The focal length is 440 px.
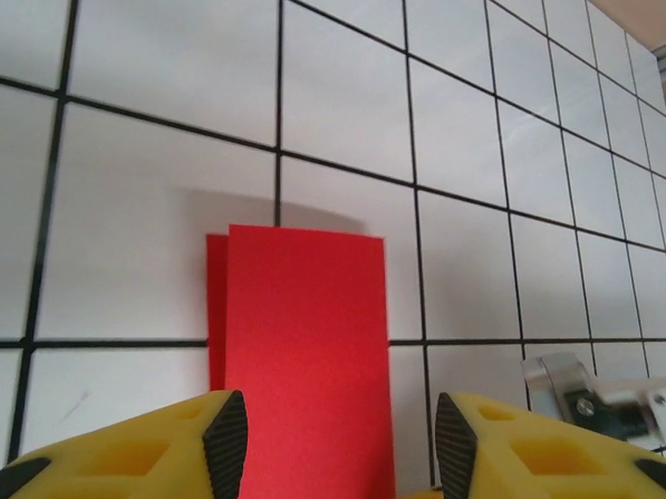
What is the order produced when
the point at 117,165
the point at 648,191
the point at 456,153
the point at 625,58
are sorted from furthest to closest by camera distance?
the point at 625,58, the point at 648,191, the point at 456,153, the point at 117,165

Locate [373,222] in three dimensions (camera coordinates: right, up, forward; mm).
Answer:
(24, 16, 263)

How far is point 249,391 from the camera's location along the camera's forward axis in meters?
0.19

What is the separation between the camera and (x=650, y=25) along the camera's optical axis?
1.986 ft

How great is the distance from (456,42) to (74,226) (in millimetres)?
309

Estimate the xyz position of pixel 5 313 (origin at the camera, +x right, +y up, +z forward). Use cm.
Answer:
(-11.7, -2.3, 15.7)

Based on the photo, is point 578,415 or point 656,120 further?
point 656,120

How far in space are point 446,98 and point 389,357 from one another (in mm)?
197

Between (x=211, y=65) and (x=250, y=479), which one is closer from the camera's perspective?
(x=250, y=479)

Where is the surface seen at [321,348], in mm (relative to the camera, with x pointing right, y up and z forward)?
(-5, -47, 208)

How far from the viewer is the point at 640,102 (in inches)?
22.07

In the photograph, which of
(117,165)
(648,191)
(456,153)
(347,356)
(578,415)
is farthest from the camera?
(648,191)

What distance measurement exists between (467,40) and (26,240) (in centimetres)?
34.2

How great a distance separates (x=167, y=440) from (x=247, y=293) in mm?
122

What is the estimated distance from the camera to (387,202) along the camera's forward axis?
0.27 metres

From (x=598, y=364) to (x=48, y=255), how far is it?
409 mm

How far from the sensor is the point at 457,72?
342mm

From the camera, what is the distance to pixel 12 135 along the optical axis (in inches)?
6.64

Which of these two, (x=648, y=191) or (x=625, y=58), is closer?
(x=648, y=191)

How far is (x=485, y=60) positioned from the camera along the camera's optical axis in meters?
0.37

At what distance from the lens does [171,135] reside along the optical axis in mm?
204

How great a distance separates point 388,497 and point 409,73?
0.870 feet

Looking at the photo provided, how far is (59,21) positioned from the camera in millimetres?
187
